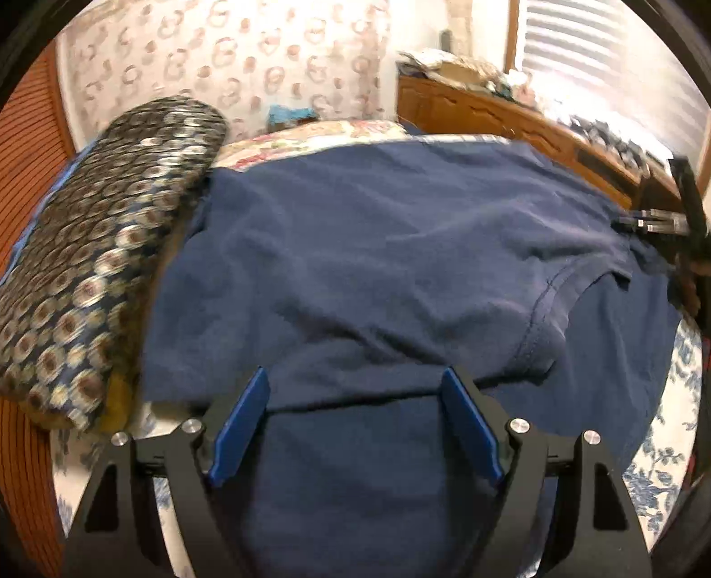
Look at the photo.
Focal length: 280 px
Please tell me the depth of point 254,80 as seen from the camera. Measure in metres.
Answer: 1.389 metres
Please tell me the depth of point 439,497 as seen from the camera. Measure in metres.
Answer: 0.087 metres
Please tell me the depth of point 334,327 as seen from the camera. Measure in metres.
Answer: 0.144 metres
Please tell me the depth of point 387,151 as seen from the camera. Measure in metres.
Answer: 0.279 metres
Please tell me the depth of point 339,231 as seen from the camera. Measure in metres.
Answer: 0.192 metres
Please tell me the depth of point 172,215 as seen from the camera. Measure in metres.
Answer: 0.155 metres
